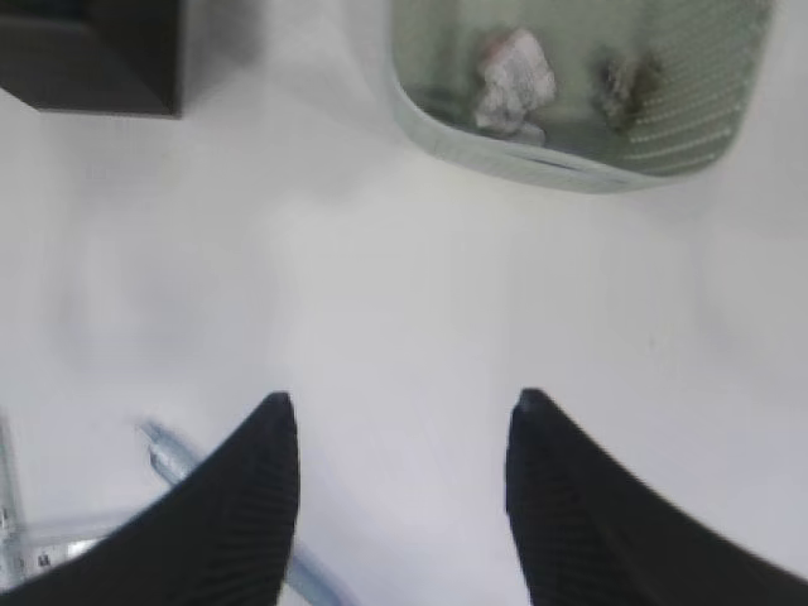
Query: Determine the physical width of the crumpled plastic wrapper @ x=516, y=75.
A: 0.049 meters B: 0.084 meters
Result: A: 0.049 meters
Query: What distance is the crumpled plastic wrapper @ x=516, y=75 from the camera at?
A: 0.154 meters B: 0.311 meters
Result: B: 0.311 meters
